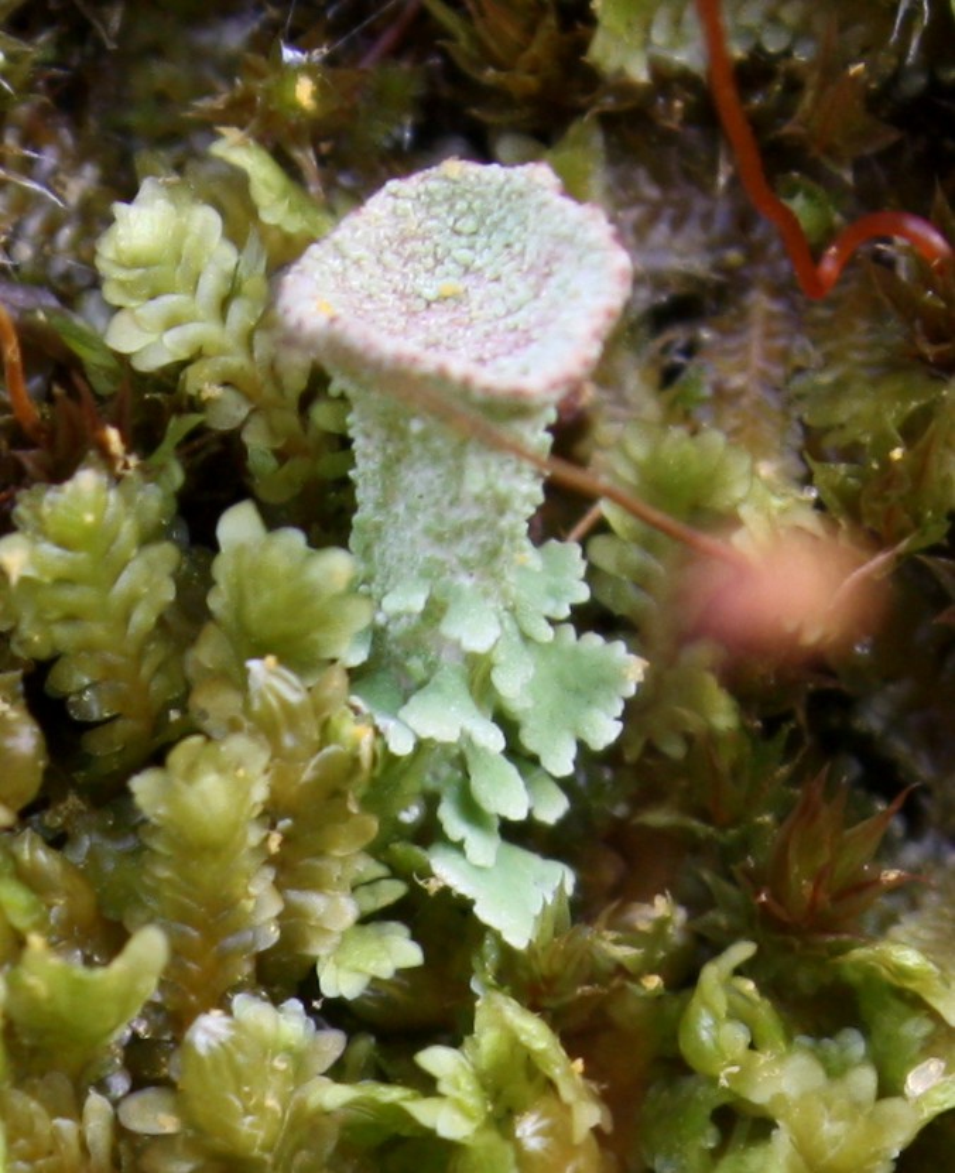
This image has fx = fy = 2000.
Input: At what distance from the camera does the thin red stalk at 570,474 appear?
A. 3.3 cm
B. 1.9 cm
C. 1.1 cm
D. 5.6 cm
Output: A. 3.3 cm
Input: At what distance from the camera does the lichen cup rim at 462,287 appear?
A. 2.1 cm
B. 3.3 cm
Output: B. 3.3 cm
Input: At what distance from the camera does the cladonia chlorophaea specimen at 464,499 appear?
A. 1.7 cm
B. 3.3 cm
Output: B. 3.3 cm
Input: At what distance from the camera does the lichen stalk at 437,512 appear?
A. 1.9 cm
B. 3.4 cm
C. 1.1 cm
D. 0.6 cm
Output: B. 3.4 cm
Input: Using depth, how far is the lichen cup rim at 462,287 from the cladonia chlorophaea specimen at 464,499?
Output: 0.4 cm
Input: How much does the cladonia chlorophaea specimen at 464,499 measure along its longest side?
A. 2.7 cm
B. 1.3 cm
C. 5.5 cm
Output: B. 1.3 cm
